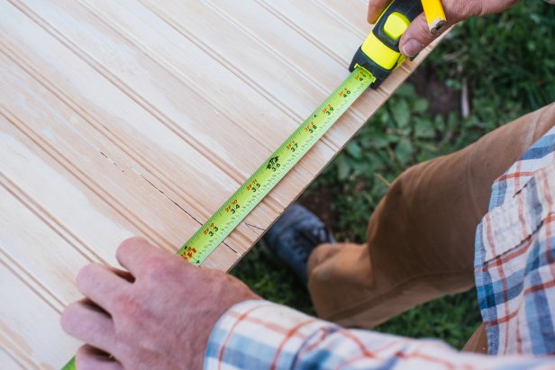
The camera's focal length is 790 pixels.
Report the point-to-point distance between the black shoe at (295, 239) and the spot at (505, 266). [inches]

Straight line: 23.0 inches.

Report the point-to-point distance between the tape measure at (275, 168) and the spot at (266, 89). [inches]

Straight line: 3.3 inches.

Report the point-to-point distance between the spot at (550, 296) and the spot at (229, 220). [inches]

Straight line: 11.4 inches.

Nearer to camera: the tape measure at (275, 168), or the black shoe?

That would be the tape measure.

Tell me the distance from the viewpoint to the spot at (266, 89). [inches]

Its depth is about 30.6 inches.

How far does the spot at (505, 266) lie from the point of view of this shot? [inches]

About 26.4 inches.

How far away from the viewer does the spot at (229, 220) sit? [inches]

28.9 inches from the camera.

